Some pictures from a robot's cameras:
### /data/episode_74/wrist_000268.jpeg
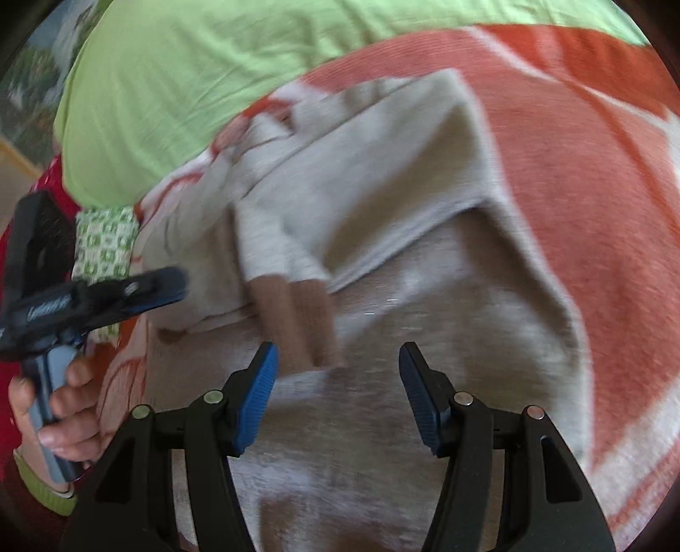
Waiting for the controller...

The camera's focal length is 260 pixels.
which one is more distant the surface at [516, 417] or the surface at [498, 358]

the surface at [498, 358]

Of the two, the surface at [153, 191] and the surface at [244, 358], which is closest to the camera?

the surface at [244, 358]

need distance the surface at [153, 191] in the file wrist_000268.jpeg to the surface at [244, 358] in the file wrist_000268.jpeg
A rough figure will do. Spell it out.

eighteen inches

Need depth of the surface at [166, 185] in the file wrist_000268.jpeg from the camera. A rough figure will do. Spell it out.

seventeen inches

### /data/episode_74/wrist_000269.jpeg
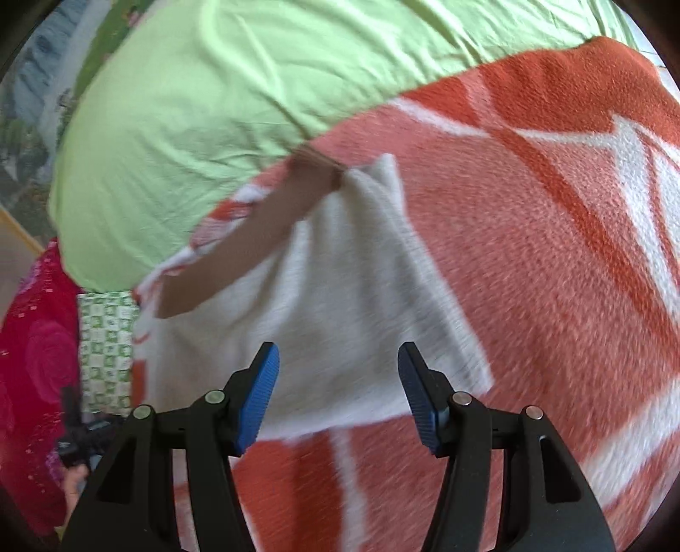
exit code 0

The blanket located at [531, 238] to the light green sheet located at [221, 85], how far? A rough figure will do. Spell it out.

fourteen inches

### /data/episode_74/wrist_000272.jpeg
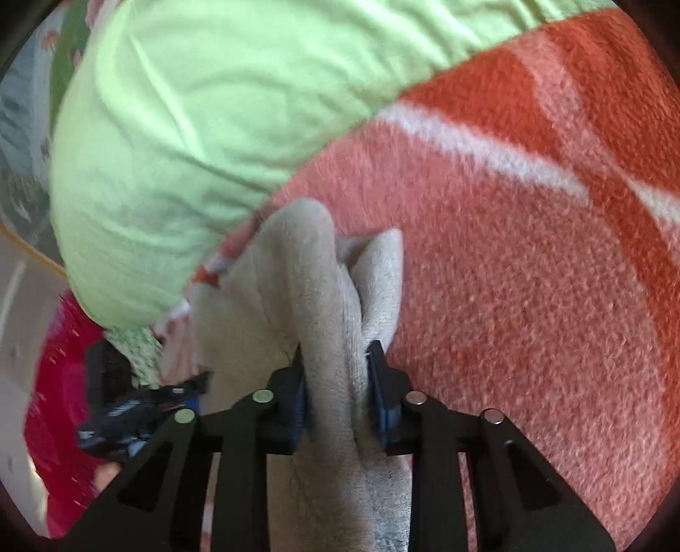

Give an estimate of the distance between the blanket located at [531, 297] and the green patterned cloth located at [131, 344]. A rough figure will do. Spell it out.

thirty-three inches

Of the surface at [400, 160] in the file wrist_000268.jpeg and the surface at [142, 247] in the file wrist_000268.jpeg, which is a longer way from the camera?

the surface at [142, 247] in the file wrist_000268.jpeg

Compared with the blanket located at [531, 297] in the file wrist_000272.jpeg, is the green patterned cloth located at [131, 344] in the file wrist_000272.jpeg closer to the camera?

no

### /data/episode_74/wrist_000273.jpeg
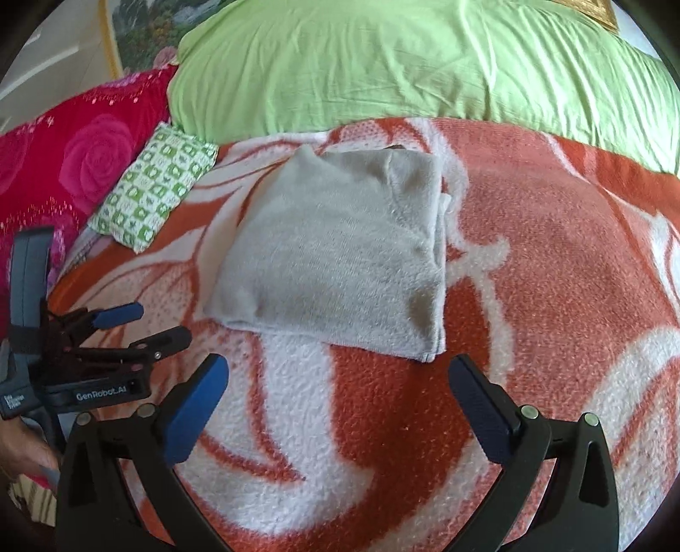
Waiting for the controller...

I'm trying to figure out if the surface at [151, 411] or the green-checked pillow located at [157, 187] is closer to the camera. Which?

the surface at [151, 411]

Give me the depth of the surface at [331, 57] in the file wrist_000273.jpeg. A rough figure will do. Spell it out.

thirteen inches

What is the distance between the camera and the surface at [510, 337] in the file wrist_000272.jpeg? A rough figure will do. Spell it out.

three inches

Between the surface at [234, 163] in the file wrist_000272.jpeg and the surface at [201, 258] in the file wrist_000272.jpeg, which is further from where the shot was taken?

the surface at [201, 258] in the file wrist_000272.jpeg

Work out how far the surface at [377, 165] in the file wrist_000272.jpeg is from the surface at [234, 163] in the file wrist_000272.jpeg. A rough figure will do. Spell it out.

four inches

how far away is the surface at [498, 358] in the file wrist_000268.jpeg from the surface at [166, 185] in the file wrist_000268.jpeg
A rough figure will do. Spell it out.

twenty-three inches

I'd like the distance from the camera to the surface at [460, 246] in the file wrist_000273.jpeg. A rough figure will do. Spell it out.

eleven inches

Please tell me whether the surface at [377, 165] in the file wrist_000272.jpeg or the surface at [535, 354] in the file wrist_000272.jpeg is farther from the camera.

the surface at [377, 165] in the file wrist_000272.jpeg

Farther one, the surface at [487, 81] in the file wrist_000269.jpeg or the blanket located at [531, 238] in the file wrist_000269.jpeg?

the surface at [487, 81] in the file wrist_000269.jpeg

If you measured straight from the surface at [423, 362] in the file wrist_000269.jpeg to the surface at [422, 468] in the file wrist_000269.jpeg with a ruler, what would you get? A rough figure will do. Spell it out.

four inches

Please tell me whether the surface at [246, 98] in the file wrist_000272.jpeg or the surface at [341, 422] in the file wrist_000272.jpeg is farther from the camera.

the surface at [246, 98] in the file wrist_000272.jpeg

